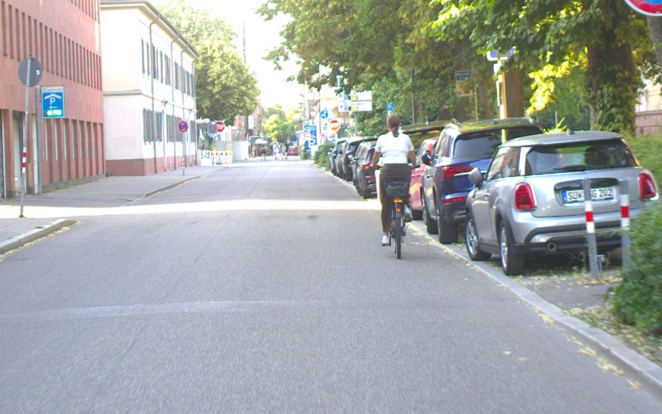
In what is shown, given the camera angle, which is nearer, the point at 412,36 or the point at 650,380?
the point at 650,380

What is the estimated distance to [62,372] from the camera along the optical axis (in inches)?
468

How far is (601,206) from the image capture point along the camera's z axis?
53.8 feet

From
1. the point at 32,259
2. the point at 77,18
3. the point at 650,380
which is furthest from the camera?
the point at 77,18

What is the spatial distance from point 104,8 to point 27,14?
24307 mm

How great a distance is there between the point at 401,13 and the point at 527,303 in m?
35.0

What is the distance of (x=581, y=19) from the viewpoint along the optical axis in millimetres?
34042

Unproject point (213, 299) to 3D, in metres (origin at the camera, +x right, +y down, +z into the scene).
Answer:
(-1.11, 0.86, 16.95)

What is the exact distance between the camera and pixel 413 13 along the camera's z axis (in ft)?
169

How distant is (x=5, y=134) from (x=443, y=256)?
25.4m

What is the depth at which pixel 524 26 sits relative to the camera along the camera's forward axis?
35.9 meters

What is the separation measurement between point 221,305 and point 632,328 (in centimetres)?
443

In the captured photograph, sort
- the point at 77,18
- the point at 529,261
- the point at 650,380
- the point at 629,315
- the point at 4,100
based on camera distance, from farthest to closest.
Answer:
the point at 77,18 → the point at 4,100 → the point at 529,261 → the point at 629,315 → the point at 650,380

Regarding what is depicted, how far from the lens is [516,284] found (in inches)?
720

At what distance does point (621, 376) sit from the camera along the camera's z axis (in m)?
11.5

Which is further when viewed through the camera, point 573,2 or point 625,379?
point 573,2

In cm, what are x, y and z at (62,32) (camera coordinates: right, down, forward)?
(-906, -584, 6047)

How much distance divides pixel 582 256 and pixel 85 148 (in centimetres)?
5018

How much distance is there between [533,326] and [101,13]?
6214 cm

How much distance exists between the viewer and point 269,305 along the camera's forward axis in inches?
643

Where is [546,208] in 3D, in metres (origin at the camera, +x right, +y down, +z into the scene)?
(2.19, 0.01, 18.32)

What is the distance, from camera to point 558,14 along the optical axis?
35506 mm

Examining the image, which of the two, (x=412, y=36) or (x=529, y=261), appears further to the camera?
(x=412, y=36)
